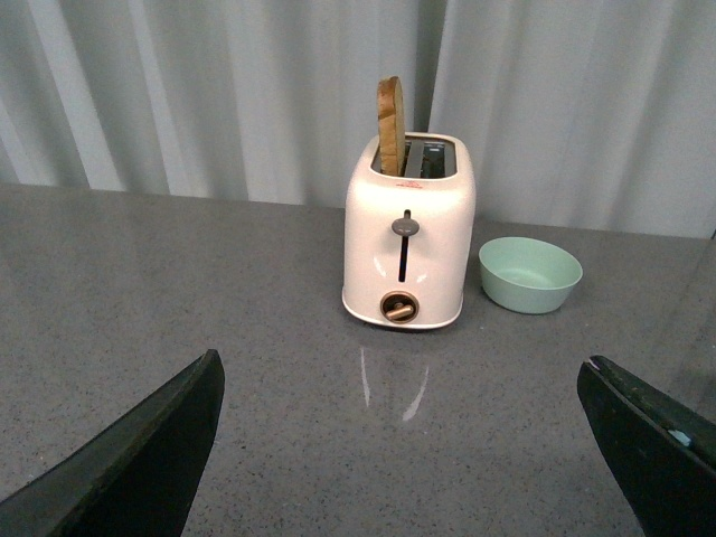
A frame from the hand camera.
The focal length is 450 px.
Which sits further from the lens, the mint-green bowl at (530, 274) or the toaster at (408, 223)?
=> The mint-green bowl
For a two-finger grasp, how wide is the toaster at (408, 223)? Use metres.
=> About 0.12 m
